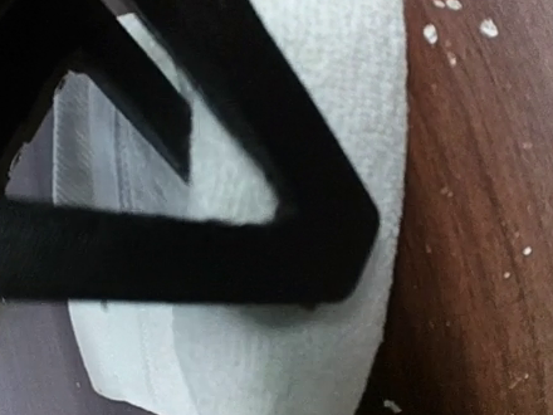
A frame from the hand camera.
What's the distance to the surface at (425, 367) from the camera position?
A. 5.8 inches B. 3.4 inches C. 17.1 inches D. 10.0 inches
B
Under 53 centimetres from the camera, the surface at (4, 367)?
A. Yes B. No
A
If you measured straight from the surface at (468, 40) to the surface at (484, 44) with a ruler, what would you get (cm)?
0.4 centimetres
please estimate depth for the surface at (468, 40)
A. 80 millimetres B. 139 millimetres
A
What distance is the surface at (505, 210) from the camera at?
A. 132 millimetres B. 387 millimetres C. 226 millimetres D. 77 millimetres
D
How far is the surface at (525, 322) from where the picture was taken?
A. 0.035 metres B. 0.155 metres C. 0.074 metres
C
